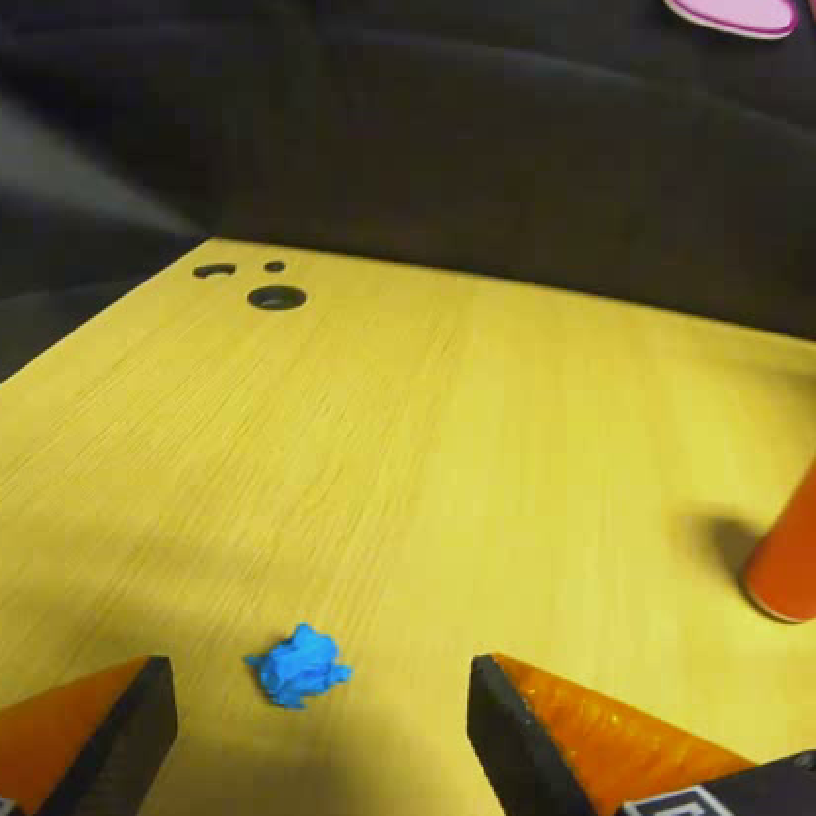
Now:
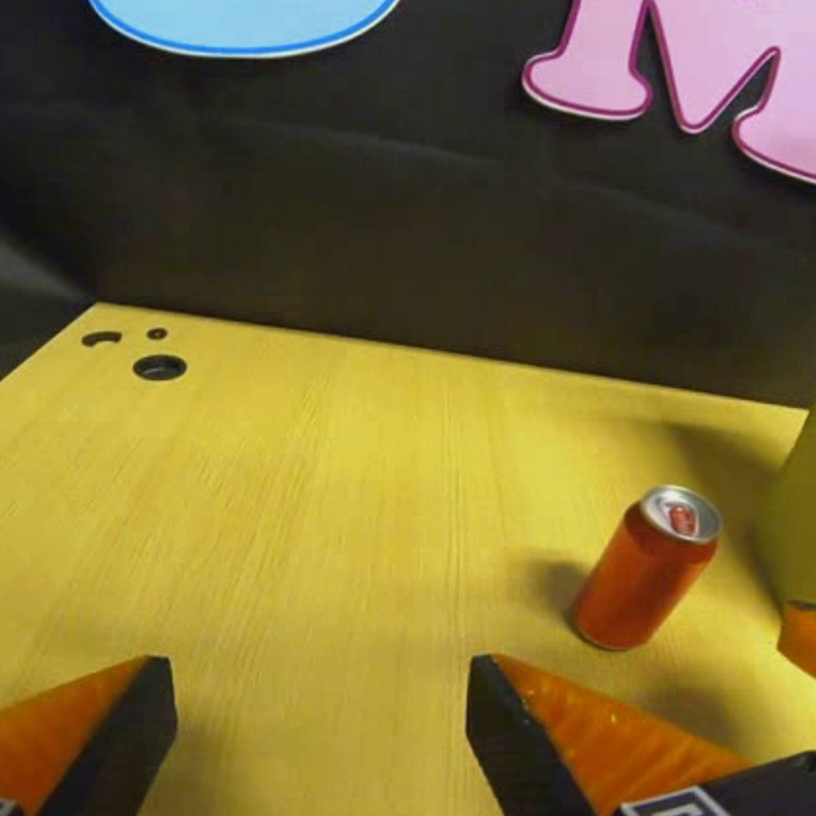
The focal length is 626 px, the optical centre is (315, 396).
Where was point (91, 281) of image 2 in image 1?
[206, 216]
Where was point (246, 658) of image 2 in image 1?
[361, 612]
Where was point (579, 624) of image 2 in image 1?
[752, 589]
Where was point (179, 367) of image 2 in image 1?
[298, 298]
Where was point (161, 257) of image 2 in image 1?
[281, 190]
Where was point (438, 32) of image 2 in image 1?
out of view
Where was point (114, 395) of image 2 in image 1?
[225, 325]
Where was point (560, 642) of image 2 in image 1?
[727, 611]
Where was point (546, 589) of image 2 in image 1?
[712, 548]
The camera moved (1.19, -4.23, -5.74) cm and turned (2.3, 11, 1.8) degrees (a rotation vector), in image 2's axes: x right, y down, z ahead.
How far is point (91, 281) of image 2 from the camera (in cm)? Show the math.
In image 1: (206, 216)
Lens distortion: too large to triangulate
Depth by eye ≈ 66.7 cm
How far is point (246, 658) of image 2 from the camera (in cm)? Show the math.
In image 1: (361, 612)
Lens distortion: too large to triangulate
Depth by eye ≈ 32.3 cm
